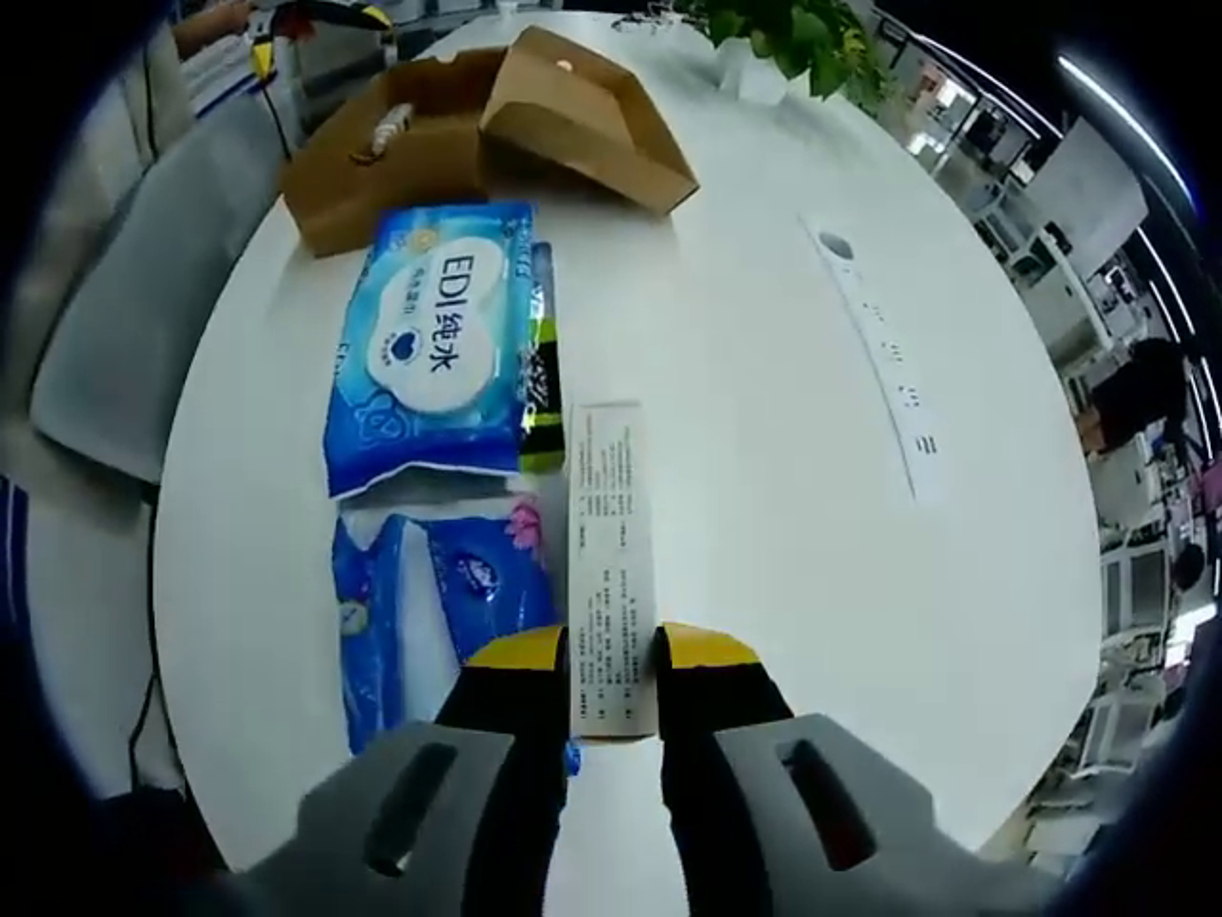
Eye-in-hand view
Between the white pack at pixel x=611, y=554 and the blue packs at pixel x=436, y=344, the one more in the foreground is the white pack.
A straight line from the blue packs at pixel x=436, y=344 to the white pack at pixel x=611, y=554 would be 13 cm long.
